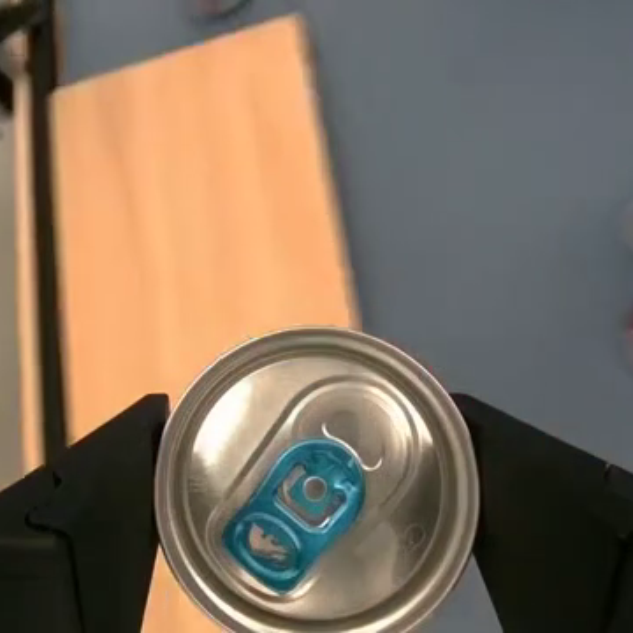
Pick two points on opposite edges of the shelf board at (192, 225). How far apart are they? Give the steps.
Real span ≈ 19.3 cm
Edges: (58, 251), (334, 198)
Span in the image = sqrt((334 - 58)^2 + (251 - 198)^2) = 281 px
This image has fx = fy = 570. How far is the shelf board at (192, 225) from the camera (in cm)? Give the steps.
Depth = focal length * real span / span in the image = 570 * 19.3 / 281 = 39.1 cm
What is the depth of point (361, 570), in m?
0.08
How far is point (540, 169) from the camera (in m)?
0.37
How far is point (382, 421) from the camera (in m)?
0.09
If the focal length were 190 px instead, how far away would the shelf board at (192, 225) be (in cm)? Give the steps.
Depth = focal length * real span / span in the image = 190 * 19.3 / 281 = 13.0 cm
